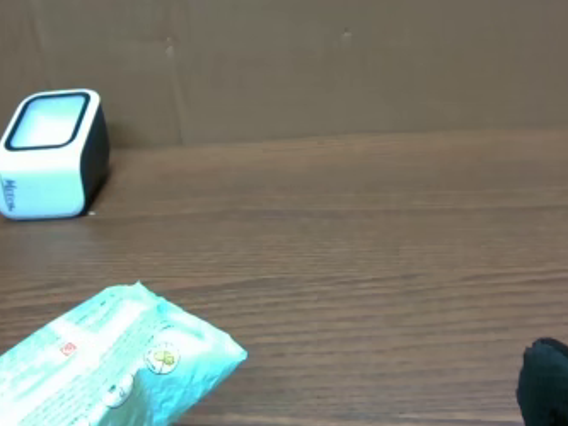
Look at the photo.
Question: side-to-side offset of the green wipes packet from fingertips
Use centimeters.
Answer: left 4.9

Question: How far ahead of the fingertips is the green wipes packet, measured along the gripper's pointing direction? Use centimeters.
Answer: 7.6

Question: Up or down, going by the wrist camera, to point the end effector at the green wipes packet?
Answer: down

